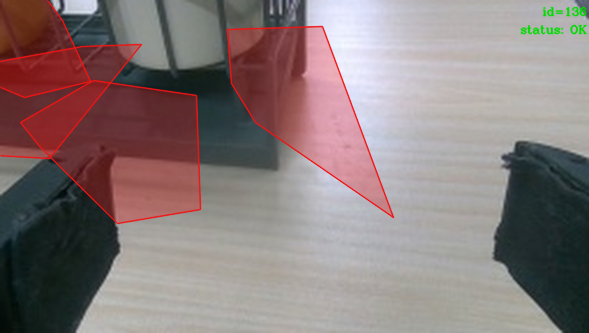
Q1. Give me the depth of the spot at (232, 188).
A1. Approx. 9.5 in.

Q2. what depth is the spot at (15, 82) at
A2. Approx. 11.0 in.

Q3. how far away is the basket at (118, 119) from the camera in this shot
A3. Approx. 10.2 in.

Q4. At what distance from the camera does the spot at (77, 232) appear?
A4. Approx. 3.1 in.

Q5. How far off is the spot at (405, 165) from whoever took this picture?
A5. Approx. 9.9 in.

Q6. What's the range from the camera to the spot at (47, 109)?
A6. Approx. 10.5 in.

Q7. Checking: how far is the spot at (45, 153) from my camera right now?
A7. Approx. 10.4 in.

